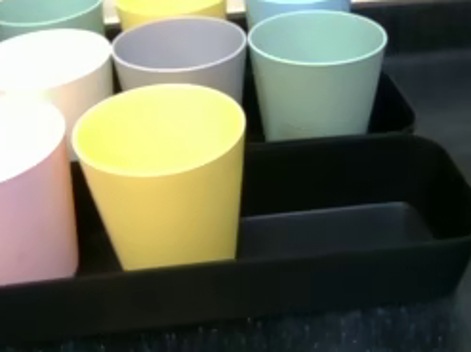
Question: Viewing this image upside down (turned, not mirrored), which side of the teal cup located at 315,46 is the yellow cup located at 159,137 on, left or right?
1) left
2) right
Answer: 2) right

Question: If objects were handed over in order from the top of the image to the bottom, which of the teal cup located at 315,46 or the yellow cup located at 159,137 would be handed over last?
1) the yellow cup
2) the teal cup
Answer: 1) the yellow cup

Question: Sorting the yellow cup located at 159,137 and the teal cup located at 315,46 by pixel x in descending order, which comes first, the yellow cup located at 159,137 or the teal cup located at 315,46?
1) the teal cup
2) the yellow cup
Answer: 1) the teal cup

